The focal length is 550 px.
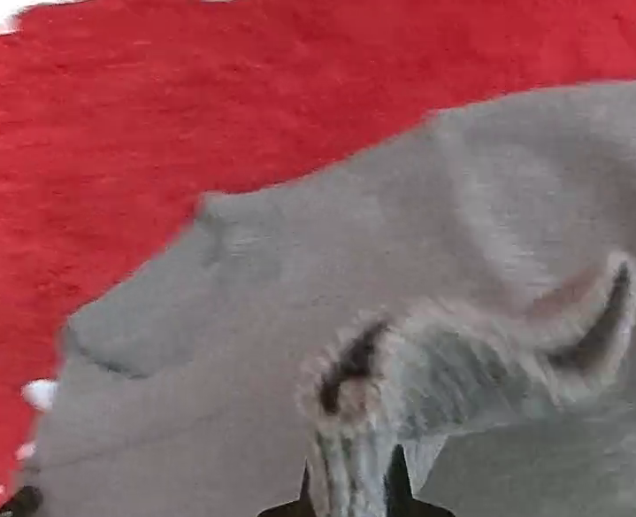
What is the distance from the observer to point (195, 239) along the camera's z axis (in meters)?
0.236

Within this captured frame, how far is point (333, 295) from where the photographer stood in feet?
0.586

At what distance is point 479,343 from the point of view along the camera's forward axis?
12.0 cm

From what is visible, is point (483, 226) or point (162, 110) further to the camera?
point (162, 110)

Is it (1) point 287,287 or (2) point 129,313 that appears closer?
(1) point 287,287

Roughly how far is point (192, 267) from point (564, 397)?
166 mm

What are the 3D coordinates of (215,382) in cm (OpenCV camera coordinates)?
(-4.1, 4.8, 21.0)

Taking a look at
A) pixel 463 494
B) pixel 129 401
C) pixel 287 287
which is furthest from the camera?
pixel 129 401

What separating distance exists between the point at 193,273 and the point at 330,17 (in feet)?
0.395

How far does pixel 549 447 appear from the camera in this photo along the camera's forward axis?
11.7 centimetres

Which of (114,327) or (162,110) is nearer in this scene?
(162,110)

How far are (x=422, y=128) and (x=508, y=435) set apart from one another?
0.318 ft

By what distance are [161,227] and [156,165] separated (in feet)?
0.125

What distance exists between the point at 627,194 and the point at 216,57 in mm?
148

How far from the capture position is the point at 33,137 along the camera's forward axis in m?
0.203

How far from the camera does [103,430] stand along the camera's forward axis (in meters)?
0.258

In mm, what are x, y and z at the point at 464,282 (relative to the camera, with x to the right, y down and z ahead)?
(40, 6, 144)

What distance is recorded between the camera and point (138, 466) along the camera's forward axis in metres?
0.230

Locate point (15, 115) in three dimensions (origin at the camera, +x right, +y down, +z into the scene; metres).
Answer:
(-0.122, -0.061, 0.191)

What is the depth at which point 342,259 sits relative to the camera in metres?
0.179

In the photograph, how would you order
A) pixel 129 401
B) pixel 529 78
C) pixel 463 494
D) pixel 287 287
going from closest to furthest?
pixel 463 494, pixel 529 78, pixel 287 287, pixel 129 401

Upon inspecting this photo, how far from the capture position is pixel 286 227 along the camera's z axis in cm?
20.2

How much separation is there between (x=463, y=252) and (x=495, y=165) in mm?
26
